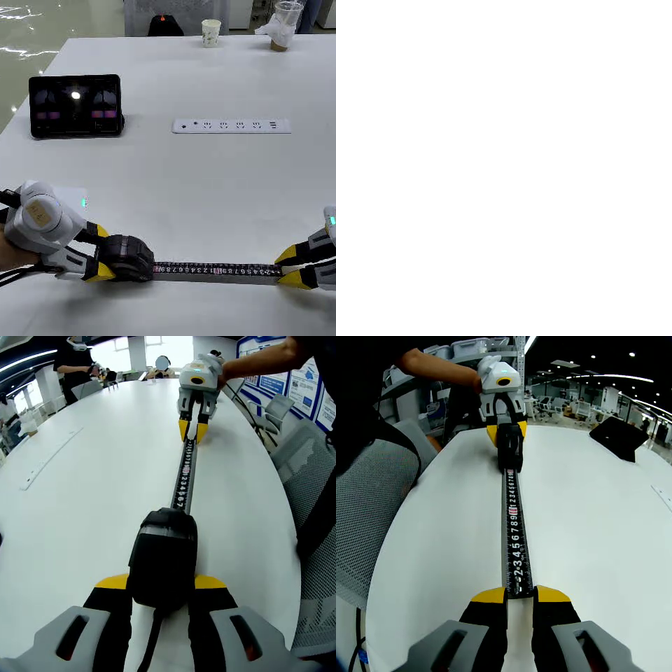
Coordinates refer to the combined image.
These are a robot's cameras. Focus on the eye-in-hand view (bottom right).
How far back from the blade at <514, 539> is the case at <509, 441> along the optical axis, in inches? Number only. 3.6
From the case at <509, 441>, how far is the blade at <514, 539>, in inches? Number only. 6.8
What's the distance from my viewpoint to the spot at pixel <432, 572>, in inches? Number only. 5.5
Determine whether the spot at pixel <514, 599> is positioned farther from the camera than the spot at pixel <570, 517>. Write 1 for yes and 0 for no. 0
